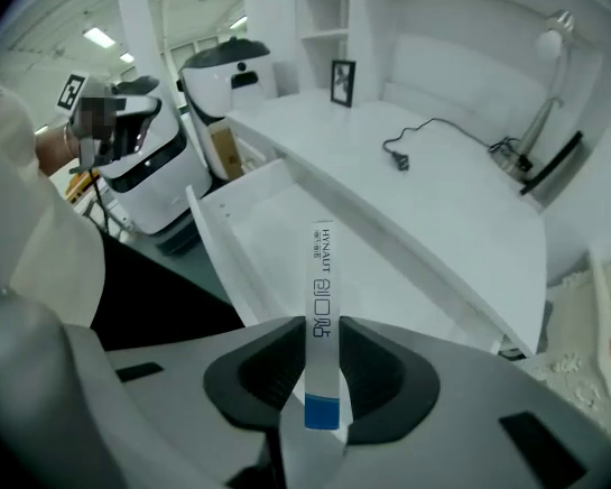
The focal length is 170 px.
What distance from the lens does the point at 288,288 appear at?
0.300 meters

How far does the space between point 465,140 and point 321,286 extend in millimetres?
626

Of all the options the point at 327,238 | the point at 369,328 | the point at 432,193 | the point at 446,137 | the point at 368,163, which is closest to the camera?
the point at 369,328

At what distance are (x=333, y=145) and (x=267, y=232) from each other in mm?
232

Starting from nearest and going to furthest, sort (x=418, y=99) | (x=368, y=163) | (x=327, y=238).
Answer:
(x=327, y=238)
(x=368, y=163)
(x=418, y=99)

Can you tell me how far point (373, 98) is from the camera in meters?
0.511

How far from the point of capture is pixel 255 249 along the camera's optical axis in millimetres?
348

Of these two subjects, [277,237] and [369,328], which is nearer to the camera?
[369,328]

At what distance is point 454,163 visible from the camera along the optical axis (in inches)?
10.44

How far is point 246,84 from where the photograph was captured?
720 mm

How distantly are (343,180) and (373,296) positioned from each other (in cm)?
20.6

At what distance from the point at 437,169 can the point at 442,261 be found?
8.21 inches

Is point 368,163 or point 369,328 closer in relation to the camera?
point 369,328

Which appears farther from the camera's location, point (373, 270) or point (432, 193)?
point (373, 270)

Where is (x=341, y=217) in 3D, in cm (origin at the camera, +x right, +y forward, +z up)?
(8.1, 37.1, 6.2)

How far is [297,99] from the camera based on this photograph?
545mm

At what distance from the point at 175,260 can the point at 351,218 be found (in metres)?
1.191

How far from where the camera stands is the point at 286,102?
1.724ft

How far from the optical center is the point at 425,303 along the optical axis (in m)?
0.257

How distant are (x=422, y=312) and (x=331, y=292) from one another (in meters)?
0.251

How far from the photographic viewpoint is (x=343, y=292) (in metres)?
0.289

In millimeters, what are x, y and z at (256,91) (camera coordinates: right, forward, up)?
(-319, 781, 905)

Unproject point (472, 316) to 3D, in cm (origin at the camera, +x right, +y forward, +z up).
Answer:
(31.0, 21.9, -14.4)
